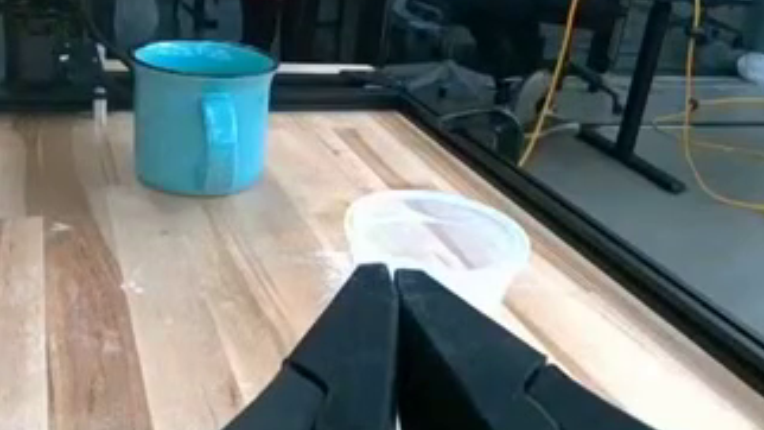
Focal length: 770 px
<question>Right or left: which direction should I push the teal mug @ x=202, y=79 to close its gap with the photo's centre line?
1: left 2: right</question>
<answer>2</answer>
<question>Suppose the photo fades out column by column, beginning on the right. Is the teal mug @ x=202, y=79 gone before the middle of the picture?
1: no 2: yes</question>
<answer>1</answer>
